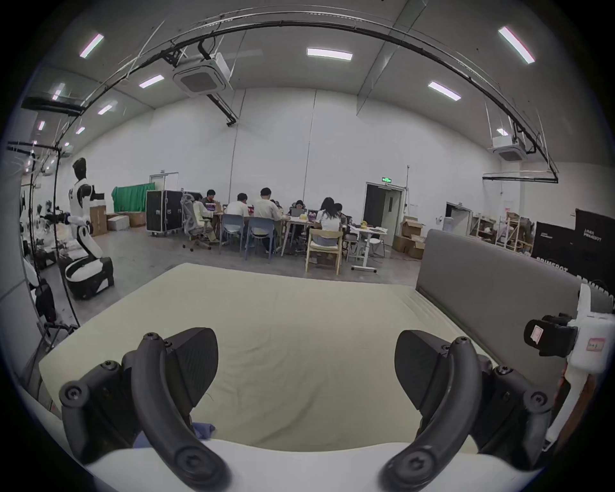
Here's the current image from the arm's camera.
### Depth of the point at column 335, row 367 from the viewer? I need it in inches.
Around 22.4 inches

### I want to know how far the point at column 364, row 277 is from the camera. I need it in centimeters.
Around 297.4 centimeters

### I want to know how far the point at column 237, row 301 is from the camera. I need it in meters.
Around 0.952 meters

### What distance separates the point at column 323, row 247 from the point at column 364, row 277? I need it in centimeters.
Around 88.2 centimeters

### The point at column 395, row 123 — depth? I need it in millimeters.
Around 5287 millimeters

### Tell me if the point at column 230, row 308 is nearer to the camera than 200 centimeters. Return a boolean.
True

